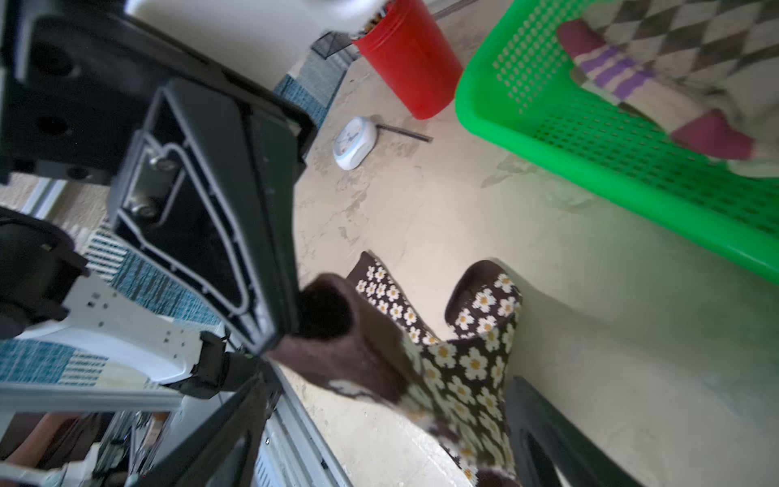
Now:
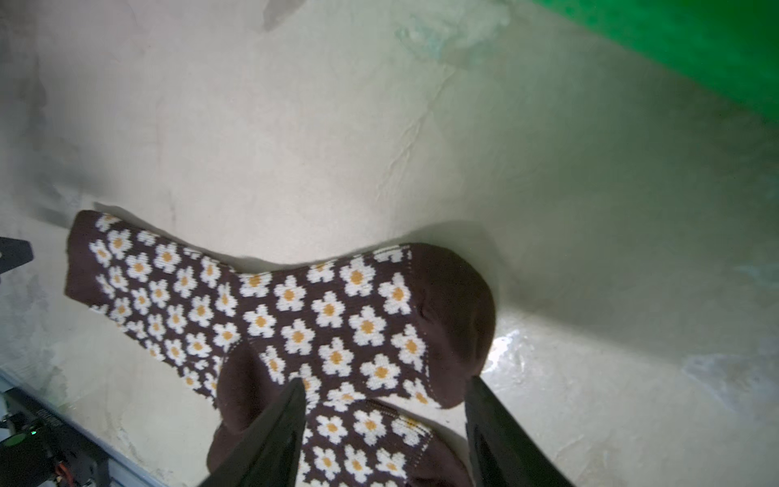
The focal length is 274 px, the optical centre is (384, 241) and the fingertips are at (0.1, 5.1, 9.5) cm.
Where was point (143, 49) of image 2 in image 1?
[421, 187]
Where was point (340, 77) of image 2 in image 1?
[510, 208]
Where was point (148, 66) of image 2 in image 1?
[421, 193]
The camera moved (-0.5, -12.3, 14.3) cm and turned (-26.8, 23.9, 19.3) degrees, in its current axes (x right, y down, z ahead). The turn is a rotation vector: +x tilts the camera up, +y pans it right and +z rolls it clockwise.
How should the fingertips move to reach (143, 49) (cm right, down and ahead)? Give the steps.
Match in image 1: (421, 187)
Lens distortion: small
Corrected for the turn = (421, 187) rotated by (26.8, -23.9, -19.3) degrees = (245, 30)
Parallax in x = 245 - 143 = 102 px
Pixels from centre = 245 - 384 = -139 px
Depth = (focal length * move right - pixels from centre * move ahead) / parallax = (274 * (-0.5) - (-139) * 14.3) / 102 = (-137 - (-1987.7)) / 102 = 1850.7 / 102 = 18.1 cm
Right of the camera: about -16.0 cm
Down from the camera: about -11.9 cm
Offset = (right, down, depth) - fingertips = (-16.0, -11.9, 18.1) - (0.1, 5.1, 9.5) = (-16.1, -17.0, 8.6) cm
Between the fingers? no
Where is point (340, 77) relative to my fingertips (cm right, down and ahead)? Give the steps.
Match in image 1: (510, 208)
Lens distortion: small, but non-square pixels can throw off triangulation
Depth by eye: about 13.4 cm
Right of the camera: about -2.2 cm
Down from the camera: about -7.5 cm
Offset = (right, down, depth) - fingertips = (-2.2, -7.5, 13.4) - (0.1, 5.1, 9.5) = (-2.3, -12.6, 3.9) cm
Between the fingers? no
